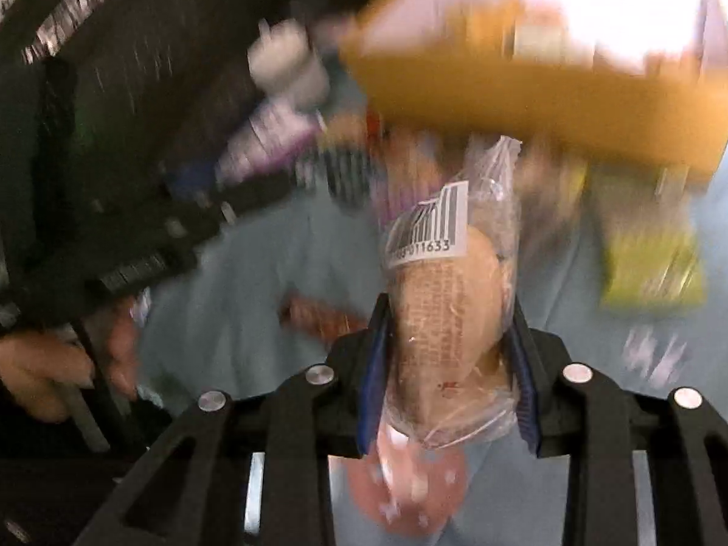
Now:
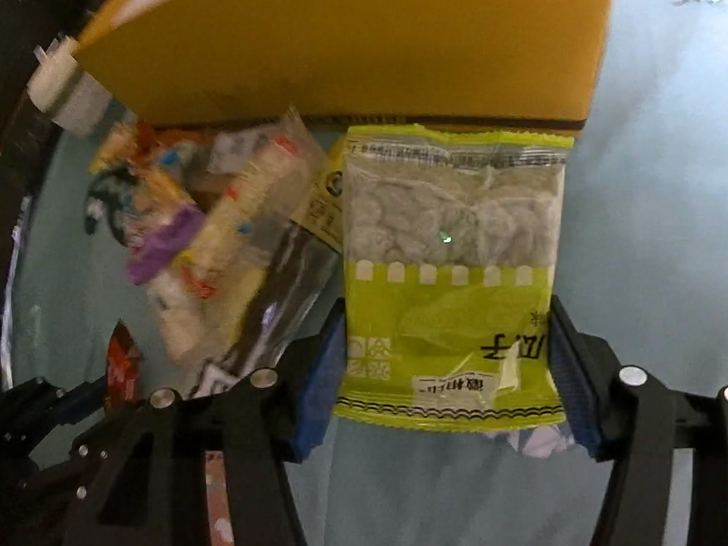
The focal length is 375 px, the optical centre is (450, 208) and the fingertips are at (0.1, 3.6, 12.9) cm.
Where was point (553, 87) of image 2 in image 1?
[691, 159]
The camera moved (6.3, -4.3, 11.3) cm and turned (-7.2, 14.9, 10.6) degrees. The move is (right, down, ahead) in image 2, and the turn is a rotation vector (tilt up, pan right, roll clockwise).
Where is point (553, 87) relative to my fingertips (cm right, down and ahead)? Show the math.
Same point in image 1: (691, 159)
Lens distortion: too large to triangulate
Depth ≈ 14.9 cm
Right of the camera ≈ 4.4 cm
Down from the camera ≈ -5.2 cm
Offset = (right, down, depth) - fingertips = (4.4, -5.2, 14.9) - (0.1, 3.6, 12.9) = (4.3, -8.8, 2.0) cm
Would closing now pinch that exact spot? no
